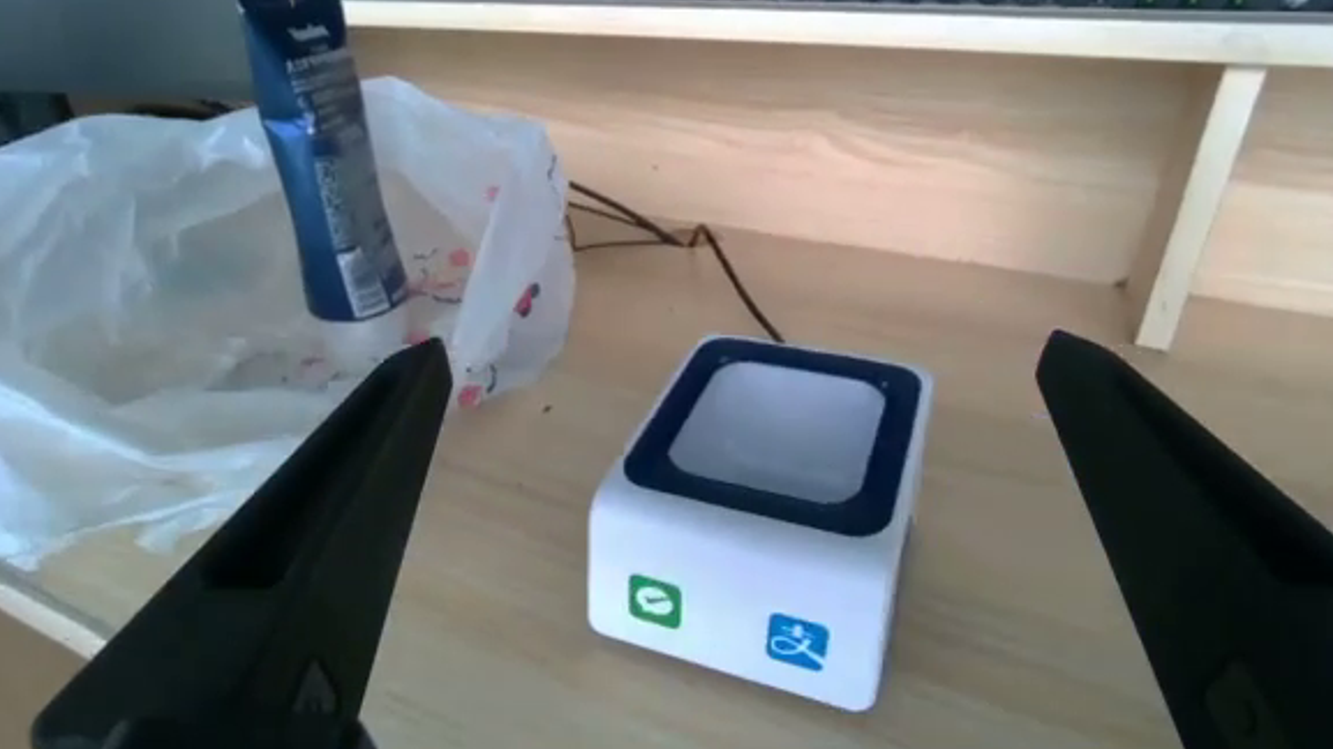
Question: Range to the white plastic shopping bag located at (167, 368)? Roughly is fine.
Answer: Approx. 415 millimetres

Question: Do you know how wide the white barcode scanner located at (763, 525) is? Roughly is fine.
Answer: Approx. 94 millimetres

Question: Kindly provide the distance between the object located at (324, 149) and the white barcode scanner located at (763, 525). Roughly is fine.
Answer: Approx. 316 millimetres

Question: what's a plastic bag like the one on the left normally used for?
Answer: carrying shopping or other items

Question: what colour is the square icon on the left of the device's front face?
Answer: The left icon is green with a white symbol.

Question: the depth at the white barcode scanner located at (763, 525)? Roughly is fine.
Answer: Approx. 228 millimetres

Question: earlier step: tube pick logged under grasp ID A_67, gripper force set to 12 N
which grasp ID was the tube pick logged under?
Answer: The tube pick was logged under grasp ID A_67.

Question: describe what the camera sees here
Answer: A white box-shaped device with a dark-framed top window sits on a wooden desk between two black gripper fingers, with a blue tube and a translucent plastic bag to the left.

